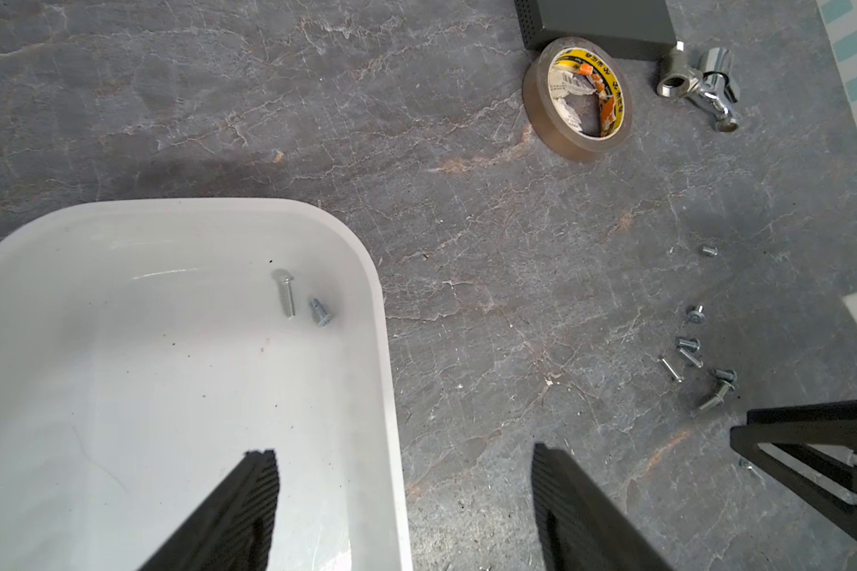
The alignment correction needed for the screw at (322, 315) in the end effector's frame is 5 centimeters to the left and 5 centimeters down.
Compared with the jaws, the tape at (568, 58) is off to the right.
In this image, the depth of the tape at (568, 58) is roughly 33 centimeters.
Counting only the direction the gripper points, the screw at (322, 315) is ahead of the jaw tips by 13 centimeters.
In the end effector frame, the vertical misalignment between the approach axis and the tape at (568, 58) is 8 centimeters up.
